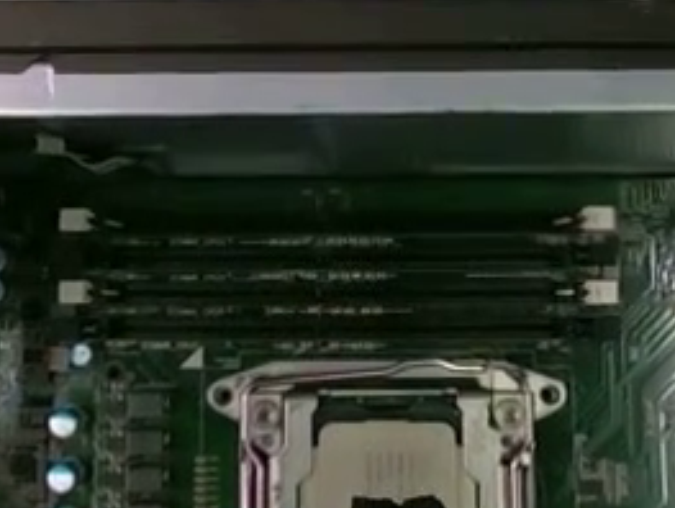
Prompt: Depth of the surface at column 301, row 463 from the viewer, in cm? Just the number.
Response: 29

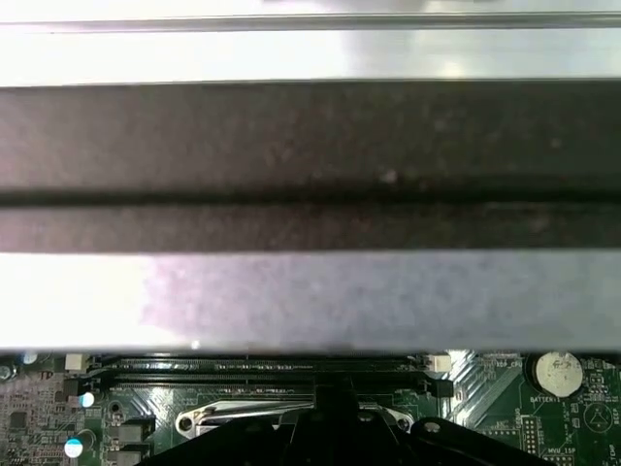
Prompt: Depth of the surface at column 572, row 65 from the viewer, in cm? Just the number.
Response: 21

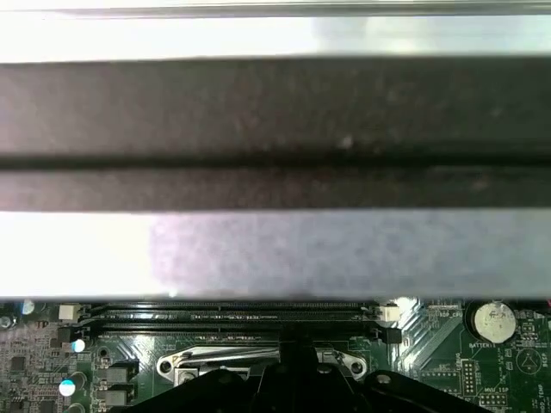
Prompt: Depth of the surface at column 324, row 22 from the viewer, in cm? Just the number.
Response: 21

